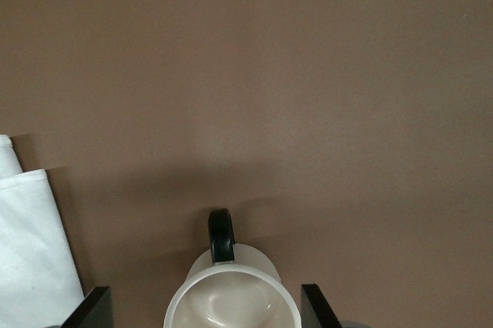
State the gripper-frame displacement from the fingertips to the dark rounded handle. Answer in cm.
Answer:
0.5 cm right, then 1.4 cm up, then 8.1 cm forward
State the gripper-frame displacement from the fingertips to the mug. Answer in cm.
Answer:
1.6 cm right, then 9.0 cm down, then 12.2 cm forward
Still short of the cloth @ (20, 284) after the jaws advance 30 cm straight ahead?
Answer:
no
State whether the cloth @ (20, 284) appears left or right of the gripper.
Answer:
left
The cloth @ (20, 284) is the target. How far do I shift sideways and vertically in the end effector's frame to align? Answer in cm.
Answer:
18.6 cm left, then 6.3 cm down
